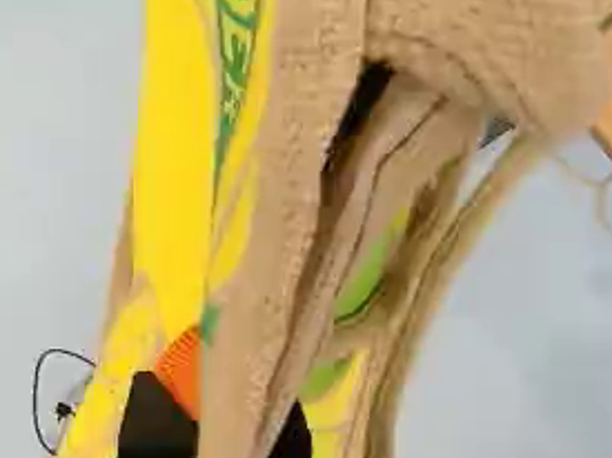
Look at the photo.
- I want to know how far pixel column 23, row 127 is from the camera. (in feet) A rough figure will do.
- approximately 4 ft
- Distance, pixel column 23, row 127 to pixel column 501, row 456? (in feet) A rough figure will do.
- approximately 5 ft
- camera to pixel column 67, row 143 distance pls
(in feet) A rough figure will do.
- approximately 4 ft
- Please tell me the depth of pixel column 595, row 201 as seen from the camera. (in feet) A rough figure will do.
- approximately 4 ft
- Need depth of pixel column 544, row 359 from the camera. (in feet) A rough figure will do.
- approximately 4 ft
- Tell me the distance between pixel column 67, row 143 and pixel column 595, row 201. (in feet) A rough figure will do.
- approximately 4 ft
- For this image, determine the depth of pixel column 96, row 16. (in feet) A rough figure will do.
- approximately 4 ft
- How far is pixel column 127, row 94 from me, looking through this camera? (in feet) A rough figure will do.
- approximately 4 ft
